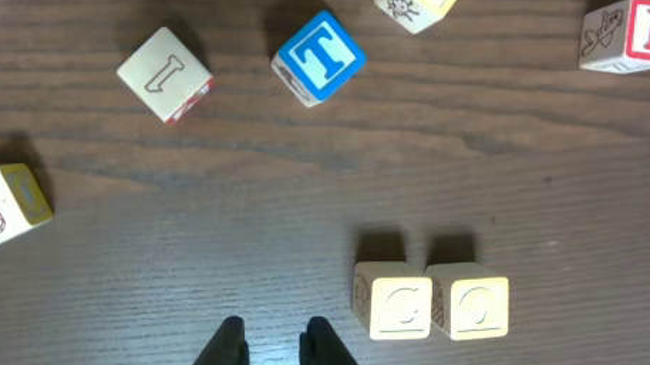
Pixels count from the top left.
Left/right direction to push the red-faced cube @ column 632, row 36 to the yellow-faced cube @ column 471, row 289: left.
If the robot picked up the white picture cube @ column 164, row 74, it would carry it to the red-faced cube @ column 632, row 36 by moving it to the right in the frame.
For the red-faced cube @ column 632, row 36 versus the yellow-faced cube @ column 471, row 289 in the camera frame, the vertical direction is up.
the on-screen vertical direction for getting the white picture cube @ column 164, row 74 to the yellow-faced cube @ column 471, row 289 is down
